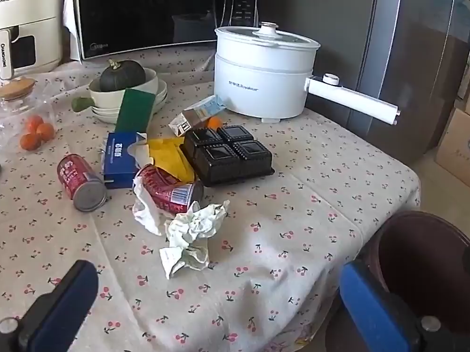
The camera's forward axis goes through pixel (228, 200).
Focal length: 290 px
Give the position of the squash in the camera frame (x right, y up, z backward), in inches.

(-7.6, 8.2, -21.2)

Compute the position of the air fryer relative to the camera in inches. Axis convention: x right, y up, z backward.

(-18.3, 14.5, -18.6)

Where in 3D space is the yellow wrapper, relative to the camera? Use the camera axes x right, y up, z backward and give the answer in inches.

(-2.9, 1.4, -17.6)

